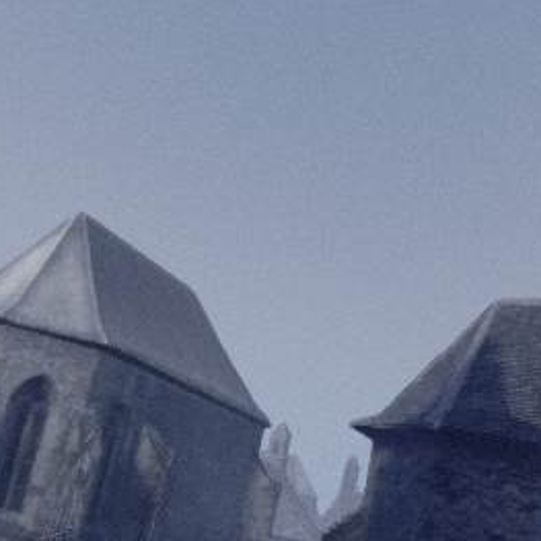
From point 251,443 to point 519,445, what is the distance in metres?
12.1

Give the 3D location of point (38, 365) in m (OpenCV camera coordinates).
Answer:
(-6.19, 2.61, 16.96)

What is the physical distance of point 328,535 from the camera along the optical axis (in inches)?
690

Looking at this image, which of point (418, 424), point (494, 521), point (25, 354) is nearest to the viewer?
point (494, 521)

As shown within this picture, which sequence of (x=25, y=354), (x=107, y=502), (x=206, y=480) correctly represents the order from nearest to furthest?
(x=25, y=354) < (x=107, y=502) < (x=206, y=480)

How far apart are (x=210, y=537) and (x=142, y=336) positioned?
7.95 meters

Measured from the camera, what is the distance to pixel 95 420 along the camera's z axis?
55.6 feet

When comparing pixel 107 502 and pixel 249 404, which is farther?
pixel 249 404

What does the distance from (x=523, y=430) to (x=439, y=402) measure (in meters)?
2.46

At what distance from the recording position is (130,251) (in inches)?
917

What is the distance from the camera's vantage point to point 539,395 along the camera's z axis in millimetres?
15697

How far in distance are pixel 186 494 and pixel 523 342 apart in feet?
37.8

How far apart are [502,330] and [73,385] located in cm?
1194

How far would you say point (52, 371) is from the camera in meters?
17.1

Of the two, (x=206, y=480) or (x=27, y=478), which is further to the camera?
(x=206, y=480)

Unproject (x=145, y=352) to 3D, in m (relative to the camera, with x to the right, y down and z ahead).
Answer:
(-3.85, 2.63, 19.68)

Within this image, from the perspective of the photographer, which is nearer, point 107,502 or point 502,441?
point 502,441

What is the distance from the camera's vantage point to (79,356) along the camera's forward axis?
1746 cm

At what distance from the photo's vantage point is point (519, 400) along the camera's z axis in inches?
619

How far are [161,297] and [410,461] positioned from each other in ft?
36.1

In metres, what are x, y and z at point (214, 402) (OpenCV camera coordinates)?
(-1.97, 4.72, 22.39)

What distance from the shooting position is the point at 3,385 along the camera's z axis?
1650 cm

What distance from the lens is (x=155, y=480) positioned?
60.2 feet
